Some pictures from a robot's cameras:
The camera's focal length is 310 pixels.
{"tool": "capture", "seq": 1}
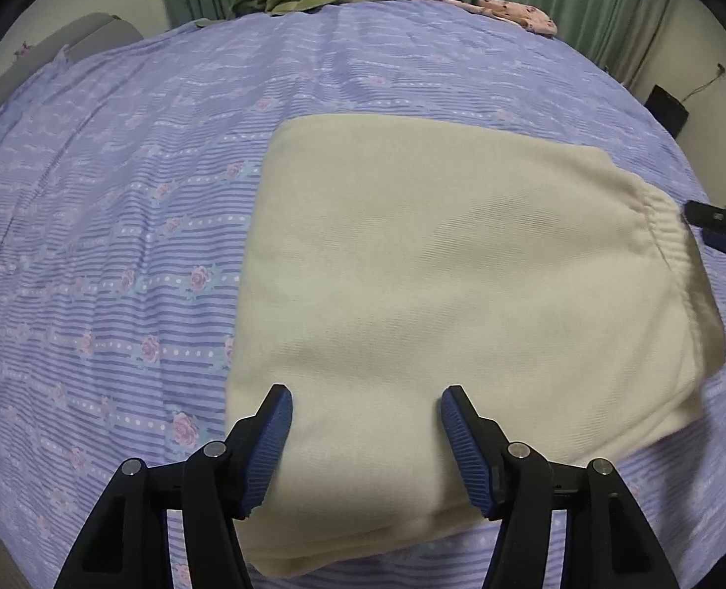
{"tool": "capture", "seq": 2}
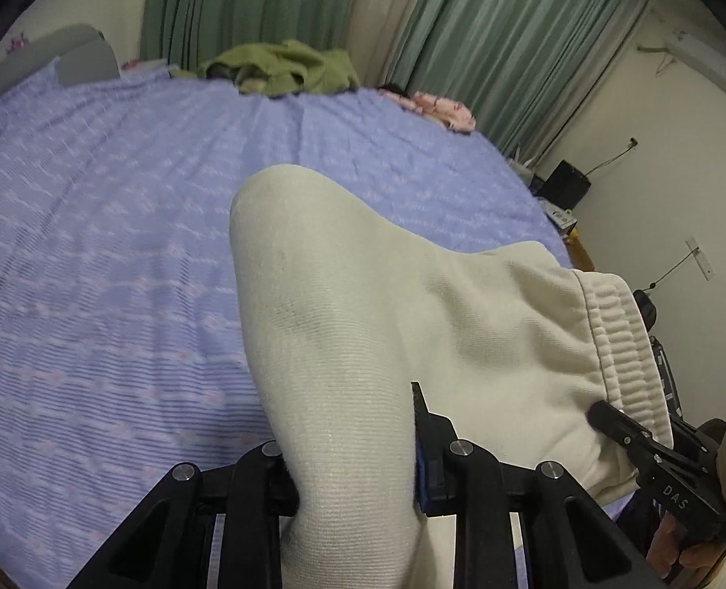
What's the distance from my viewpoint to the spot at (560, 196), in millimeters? Approximately 2049 mm.
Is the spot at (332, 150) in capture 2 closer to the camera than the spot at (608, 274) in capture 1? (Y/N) N.
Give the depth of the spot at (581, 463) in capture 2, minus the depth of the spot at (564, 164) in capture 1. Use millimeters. -26 mm.
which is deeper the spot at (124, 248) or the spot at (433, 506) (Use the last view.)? The spot at (124, 248).
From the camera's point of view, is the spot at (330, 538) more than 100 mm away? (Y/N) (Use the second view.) N.
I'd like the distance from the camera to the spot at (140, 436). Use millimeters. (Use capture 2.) Approximately 252 mm.
